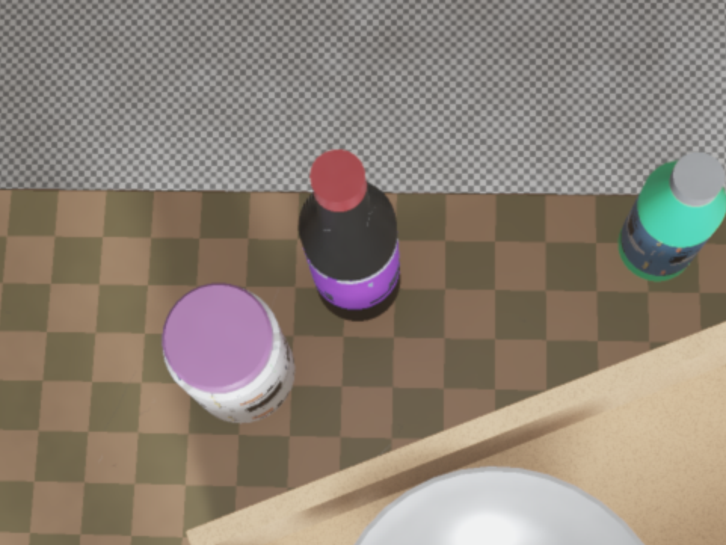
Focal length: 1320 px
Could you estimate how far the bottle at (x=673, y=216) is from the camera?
81.1 centimeters
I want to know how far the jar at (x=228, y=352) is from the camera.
79.9 centimeters
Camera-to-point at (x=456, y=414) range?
90.8 centimeters
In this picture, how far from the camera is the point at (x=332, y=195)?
70.9 centimeters
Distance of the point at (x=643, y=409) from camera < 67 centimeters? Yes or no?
no
